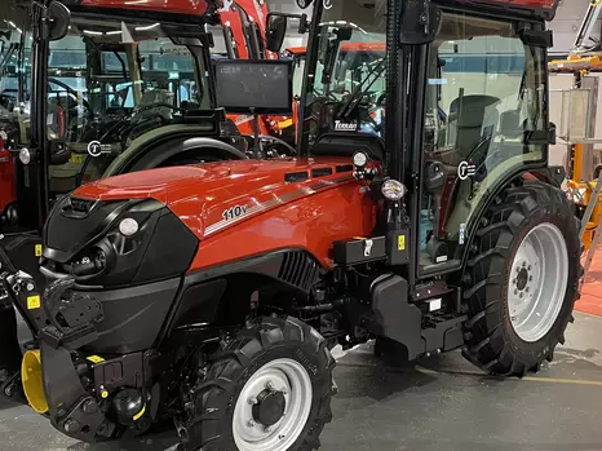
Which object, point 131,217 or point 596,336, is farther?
point 596,336

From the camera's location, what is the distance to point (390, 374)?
14.5 feet

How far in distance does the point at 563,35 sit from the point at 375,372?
395 inches

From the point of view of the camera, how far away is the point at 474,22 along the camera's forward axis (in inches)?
146

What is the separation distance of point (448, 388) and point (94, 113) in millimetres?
2881

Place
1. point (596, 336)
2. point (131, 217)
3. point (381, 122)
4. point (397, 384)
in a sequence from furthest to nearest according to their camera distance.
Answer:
point (596, 336), point (397, 384), point (381, 122), point (131, 217)

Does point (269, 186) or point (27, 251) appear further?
point (27, 251)

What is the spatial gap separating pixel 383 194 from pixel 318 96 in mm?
677

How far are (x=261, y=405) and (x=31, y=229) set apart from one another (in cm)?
245

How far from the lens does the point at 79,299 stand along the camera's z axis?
2.80 metres

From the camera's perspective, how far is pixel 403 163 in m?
3.44

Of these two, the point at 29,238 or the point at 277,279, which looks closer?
the point at 277,279

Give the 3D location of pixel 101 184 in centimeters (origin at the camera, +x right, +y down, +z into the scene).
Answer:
(-88, -18, 326)

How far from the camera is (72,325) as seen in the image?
9.15 ft

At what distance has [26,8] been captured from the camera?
4600mm

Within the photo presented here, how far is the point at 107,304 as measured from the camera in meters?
2.84

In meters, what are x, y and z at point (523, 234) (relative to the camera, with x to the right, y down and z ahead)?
(1.26, 0.05, 4.00)

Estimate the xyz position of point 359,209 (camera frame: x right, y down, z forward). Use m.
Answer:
(0.29, -0.08, 3.56)

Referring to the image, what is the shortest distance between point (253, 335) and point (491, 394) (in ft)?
5.88

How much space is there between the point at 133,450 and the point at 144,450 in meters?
0.05

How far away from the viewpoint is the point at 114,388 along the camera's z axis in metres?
2.93

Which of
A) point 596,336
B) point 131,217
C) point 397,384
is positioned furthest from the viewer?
point 596,336

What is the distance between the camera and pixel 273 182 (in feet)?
10.8
